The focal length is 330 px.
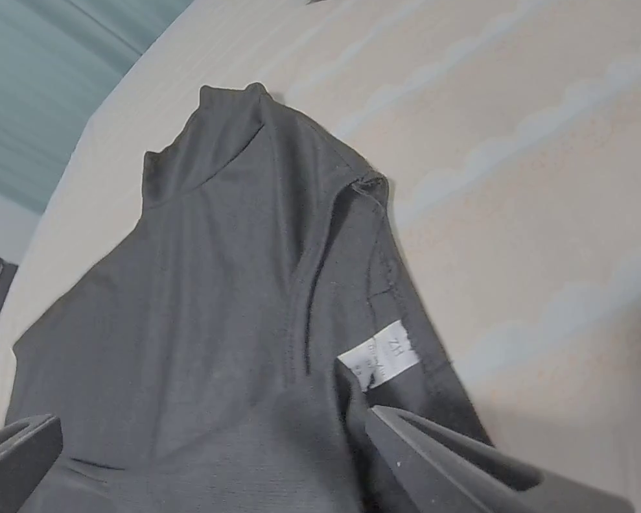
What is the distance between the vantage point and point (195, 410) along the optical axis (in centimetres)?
17.2

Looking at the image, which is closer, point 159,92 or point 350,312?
point 350,312

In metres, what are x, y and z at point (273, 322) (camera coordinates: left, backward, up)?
(0.024, -0.174, -0.035)

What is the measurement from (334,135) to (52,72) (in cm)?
182.2

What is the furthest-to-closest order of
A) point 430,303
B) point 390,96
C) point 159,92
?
point 159,92 > point 390,96 > point 430,303

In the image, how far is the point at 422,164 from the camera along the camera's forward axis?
0.569 ft

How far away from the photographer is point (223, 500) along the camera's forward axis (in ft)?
0.427

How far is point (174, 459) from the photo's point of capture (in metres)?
0.156

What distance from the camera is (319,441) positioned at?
0.128m

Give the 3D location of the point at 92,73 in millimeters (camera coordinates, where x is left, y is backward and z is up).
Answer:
(1055, -1247, 926)

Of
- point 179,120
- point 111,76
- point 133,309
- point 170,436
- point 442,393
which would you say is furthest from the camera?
point 111,76

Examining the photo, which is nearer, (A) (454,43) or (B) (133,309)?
(A) (454,43)

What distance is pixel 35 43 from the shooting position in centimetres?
101.6

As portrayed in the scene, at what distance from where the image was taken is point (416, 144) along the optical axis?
0.180 meters

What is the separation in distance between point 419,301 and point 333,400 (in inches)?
2.10

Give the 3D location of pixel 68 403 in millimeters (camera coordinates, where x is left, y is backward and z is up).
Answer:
(236, -249, -151)

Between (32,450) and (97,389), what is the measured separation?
22.2 centimetres

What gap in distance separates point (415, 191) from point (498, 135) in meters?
0.049

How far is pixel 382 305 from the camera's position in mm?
152

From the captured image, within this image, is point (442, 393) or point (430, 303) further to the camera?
point (430, 303)

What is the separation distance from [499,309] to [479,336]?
0.013 metres

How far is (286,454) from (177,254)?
7.08 inches

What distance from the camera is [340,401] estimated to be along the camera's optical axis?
0.453ft
